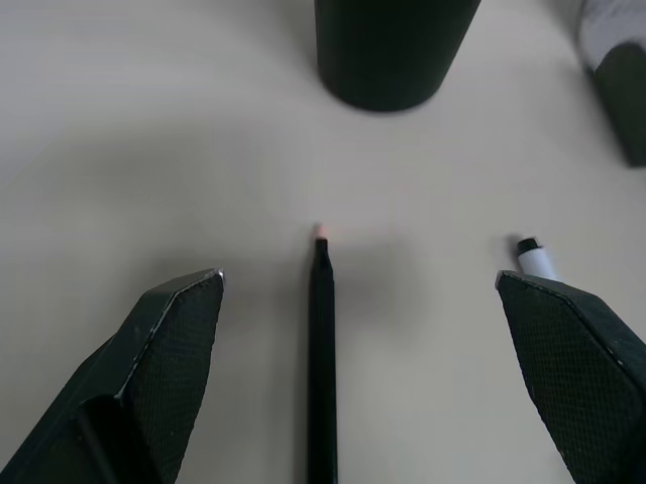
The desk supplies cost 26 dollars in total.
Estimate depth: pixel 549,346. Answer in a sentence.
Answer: Pixel 549,346 sits 7.9 centimeters from the camera.
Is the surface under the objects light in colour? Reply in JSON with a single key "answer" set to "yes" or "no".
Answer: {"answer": "yes"}
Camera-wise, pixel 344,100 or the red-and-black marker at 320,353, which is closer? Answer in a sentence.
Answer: Of pixel 344,100 and the red-and-black marker at 320,353, nearest the camera position is the red-and-black marker at 320,353.
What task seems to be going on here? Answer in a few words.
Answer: Picking up a pen or marker
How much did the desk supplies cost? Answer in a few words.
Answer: 26 dollars
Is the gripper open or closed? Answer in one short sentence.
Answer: The gripper is open.
